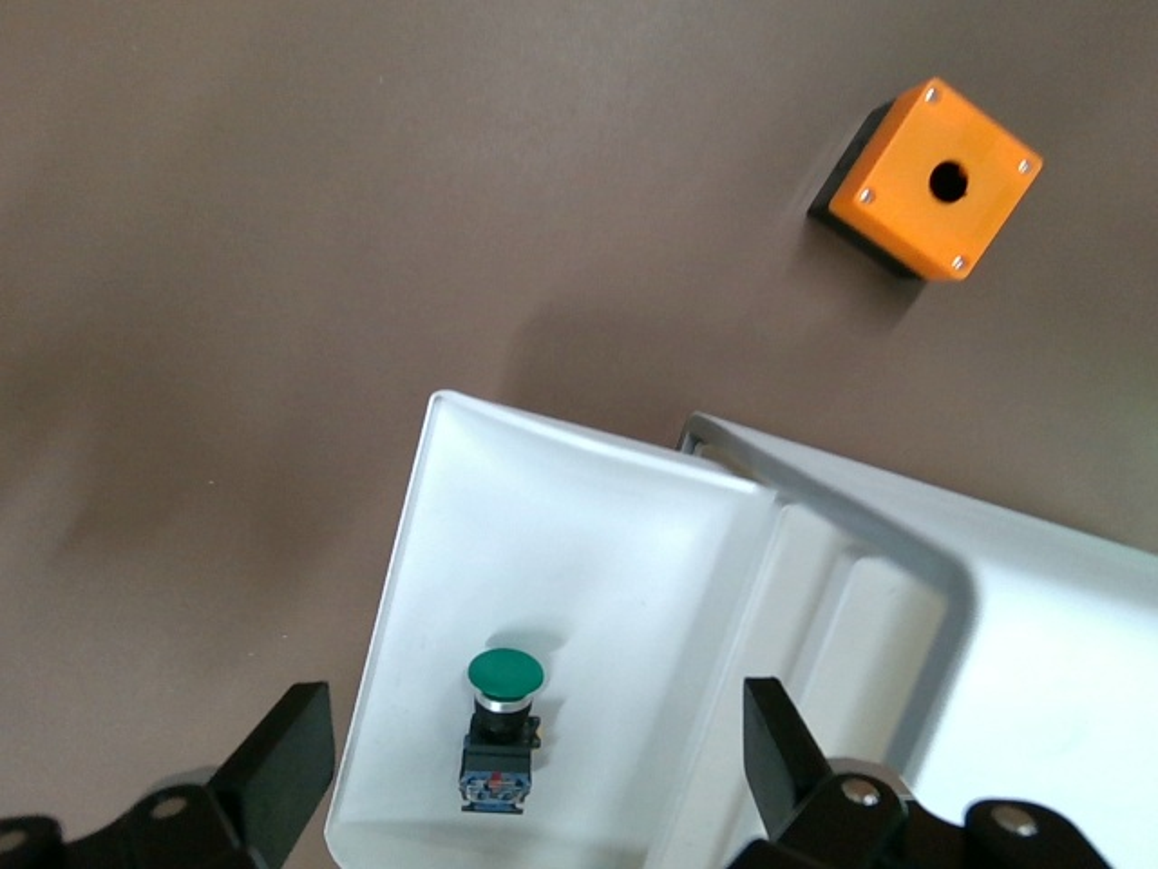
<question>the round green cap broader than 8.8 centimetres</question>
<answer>no</answer>
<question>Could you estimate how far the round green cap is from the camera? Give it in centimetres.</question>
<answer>34.9</answer>
